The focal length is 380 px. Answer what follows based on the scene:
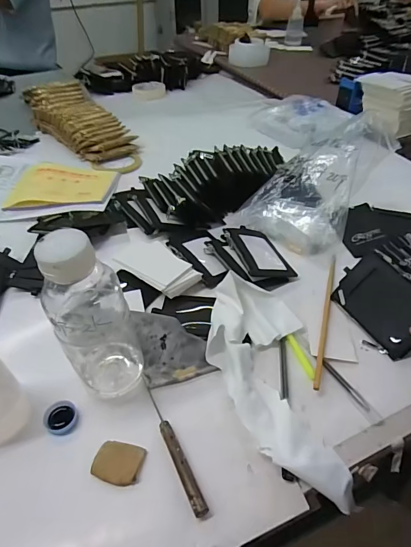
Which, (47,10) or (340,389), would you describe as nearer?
(340,389)

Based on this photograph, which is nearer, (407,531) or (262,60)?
(407,531)

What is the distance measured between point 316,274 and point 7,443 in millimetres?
415

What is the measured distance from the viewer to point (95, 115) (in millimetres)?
818

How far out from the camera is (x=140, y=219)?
1.932 ft

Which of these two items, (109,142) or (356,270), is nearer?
(356,270)

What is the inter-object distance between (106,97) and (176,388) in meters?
1.117

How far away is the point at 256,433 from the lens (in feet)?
1.156

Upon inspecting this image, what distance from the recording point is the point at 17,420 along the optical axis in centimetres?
36.2

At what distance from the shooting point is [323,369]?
1.324ft

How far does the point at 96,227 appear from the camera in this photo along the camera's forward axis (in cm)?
58.7

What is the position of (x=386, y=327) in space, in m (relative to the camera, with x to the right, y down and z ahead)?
(0.206, 0.062, 0.430)

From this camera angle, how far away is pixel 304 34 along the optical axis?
1.536 m

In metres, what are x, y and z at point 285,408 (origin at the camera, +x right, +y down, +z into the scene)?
(0.079, 0.134, 0.374)

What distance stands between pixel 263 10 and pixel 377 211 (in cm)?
156.4

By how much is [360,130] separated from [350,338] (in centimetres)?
59.3

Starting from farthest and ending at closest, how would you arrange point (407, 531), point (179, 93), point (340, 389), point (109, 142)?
1. point (179, 93)
2. point (407, 531)
3. point (109, 142)
4. point (340, 389)

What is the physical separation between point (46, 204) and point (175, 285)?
0.307 m

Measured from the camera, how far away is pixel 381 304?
1.460ft

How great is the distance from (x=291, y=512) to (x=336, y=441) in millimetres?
77

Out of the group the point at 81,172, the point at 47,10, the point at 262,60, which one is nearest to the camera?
the point at 81,172

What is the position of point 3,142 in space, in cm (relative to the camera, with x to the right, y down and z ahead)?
(-44.6, -29.1, 83.5)

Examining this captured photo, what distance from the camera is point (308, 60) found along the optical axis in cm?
134.6
